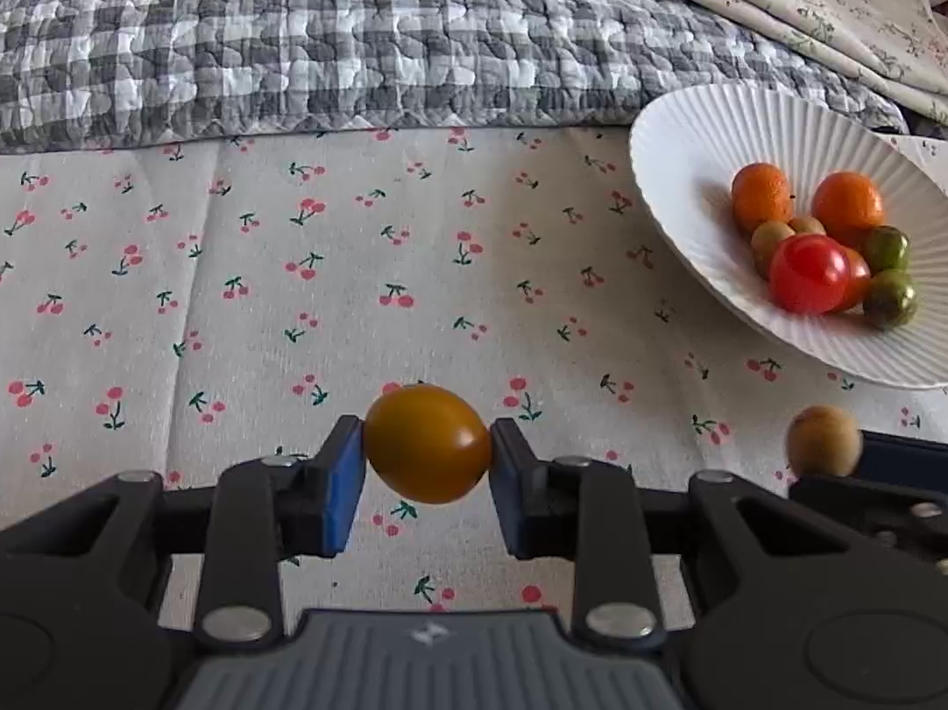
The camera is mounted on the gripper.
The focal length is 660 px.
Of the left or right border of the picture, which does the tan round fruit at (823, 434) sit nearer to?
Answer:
right
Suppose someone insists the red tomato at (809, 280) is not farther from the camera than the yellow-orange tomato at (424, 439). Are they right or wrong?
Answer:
wrong
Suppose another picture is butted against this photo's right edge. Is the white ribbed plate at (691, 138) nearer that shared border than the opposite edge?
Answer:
yes
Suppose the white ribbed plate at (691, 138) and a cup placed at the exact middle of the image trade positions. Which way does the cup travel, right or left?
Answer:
right
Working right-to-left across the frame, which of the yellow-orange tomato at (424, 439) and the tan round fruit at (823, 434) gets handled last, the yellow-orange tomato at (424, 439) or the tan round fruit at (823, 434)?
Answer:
the yellow-orange tomato
